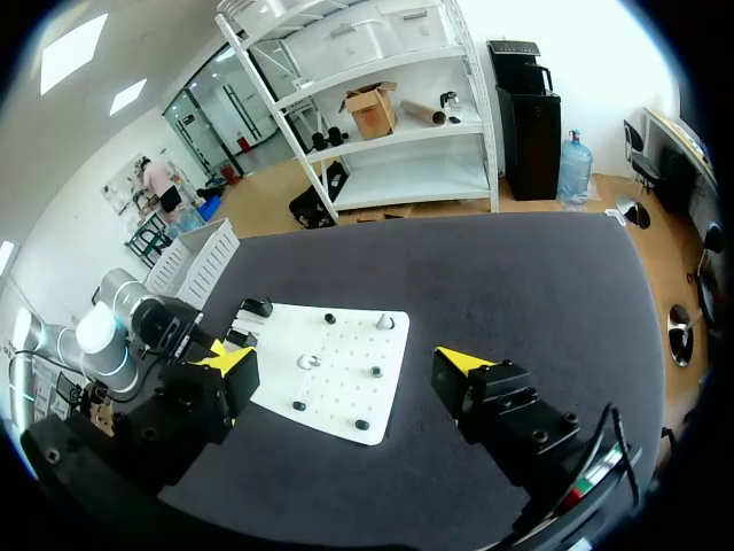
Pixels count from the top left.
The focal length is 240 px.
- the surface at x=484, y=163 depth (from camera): 138.9 centimetres.
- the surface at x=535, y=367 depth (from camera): 18.3 centimetres.
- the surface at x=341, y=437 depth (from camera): 21.6 centimetres.
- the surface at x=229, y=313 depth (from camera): 42.1 centimetres.
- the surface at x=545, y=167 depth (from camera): 100.8 centimetres.
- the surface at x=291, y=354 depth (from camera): 30.5 centimetres.
